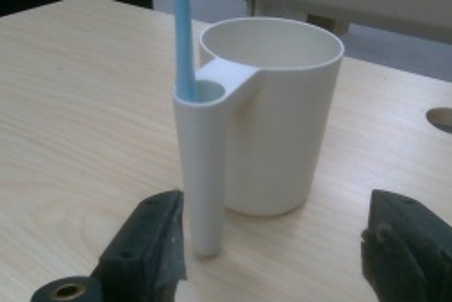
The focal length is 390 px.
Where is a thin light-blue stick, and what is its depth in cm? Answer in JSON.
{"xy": [181, 6], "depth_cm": 13.6}
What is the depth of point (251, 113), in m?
0.19
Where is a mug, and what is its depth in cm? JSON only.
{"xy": [251, 127], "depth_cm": 19.4}
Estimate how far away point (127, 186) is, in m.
0.26
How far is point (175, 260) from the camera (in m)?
0.09
